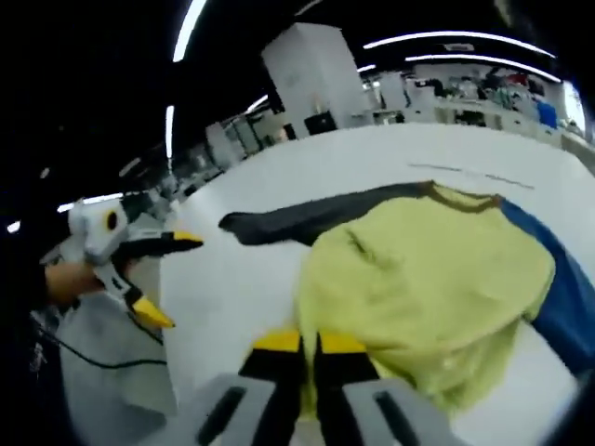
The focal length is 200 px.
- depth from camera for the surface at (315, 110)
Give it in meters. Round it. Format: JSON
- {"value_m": 2.35}
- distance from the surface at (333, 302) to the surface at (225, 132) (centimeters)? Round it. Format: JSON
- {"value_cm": 612}
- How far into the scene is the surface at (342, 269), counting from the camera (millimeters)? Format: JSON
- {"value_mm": 201}
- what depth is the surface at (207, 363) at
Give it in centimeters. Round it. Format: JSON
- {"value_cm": 17}
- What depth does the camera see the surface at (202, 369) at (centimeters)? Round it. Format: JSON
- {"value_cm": 16}
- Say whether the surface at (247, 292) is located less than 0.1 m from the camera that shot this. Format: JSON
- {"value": false}
